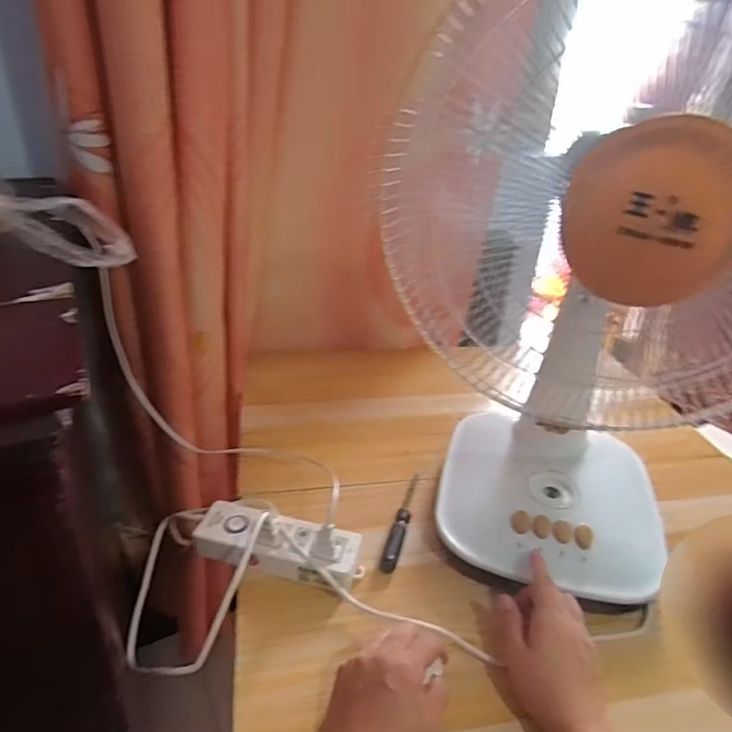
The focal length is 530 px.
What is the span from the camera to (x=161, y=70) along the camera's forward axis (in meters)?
0.558

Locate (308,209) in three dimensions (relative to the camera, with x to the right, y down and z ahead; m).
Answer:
(-0.099, -0.272, 0.916)

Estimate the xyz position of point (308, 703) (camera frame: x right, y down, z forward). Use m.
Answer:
(-0.049, 0.283, 0.442)

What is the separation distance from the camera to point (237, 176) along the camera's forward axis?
683mm

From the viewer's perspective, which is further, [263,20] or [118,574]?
[118,574]

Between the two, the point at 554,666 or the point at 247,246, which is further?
the point at 247,246

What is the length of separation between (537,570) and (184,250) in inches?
20.71

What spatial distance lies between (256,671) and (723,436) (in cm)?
192.4

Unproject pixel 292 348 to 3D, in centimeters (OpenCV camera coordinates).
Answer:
(-14.2, -3.3, 101.6)

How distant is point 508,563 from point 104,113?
0.642m

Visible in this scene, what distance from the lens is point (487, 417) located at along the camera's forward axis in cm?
71.9

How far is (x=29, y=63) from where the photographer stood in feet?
2.300

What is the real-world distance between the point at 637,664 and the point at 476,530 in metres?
0.196

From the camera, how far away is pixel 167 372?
2.294 feet

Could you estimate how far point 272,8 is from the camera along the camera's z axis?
652mm

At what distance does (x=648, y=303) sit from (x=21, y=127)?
2.657 ft

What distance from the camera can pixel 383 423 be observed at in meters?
0.804

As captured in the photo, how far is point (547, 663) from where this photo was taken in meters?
0.431

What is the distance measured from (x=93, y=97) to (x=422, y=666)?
2.128 feet

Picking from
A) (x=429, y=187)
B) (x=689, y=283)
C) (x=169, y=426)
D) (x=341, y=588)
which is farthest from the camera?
(x=429, y=187)

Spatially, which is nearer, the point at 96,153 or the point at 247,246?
the point at 96,153

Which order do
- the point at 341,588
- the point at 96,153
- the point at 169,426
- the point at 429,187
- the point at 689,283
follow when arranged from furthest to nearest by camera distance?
the point at 429,187 → the point at 169,426 → the point at 96,153 → the point at 341,588 → the point at 689,283

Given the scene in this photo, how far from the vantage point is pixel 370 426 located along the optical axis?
2.640ft
